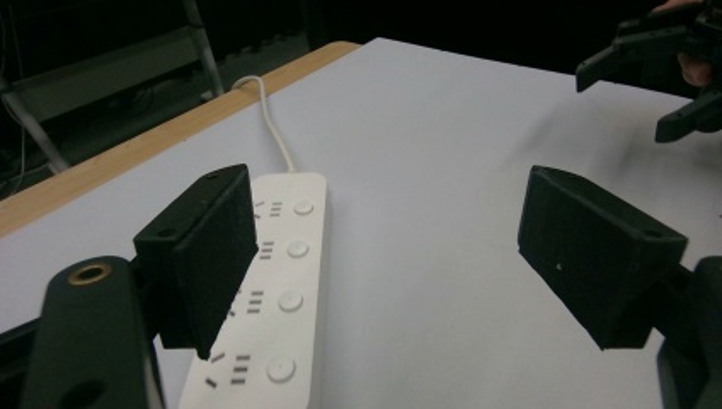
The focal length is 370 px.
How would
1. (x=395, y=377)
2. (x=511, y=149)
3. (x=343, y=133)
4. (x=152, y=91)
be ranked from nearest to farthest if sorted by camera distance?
1. (x=395, y=377)
2. (x=511, y=149)
3. (x=343, y=133)
4. (x=152, y=91)

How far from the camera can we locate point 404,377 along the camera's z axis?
0.722 feet

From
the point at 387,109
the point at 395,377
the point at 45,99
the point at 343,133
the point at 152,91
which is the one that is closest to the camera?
the point at 395,377

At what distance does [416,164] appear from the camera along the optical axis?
0.38 m

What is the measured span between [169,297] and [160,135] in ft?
1.54

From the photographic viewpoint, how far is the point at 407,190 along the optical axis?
13.75 inches

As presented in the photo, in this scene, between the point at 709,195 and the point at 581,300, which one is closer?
the point at 581,300

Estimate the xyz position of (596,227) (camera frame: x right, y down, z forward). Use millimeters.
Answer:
(51, 5, 78)

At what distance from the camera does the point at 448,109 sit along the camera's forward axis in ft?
1.51

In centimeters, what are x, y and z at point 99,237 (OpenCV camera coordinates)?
(-23.1, 3.0, 32.5)

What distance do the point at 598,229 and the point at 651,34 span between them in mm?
329

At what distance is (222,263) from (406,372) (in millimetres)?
173

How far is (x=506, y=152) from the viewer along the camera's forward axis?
0.39m

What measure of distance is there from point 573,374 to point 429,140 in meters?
0.26

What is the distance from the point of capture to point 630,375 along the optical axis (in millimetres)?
213

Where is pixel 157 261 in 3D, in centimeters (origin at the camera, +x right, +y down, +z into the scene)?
(-3.9, 1.1, 7.0)

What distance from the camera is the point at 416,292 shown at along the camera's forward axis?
10.43 inches

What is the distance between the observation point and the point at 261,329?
0.22 metres

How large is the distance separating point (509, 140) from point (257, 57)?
2615 mm

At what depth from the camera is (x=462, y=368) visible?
22.2cm

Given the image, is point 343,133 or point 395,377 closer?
point 395,377

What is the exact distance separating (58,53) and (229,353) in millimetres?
2174
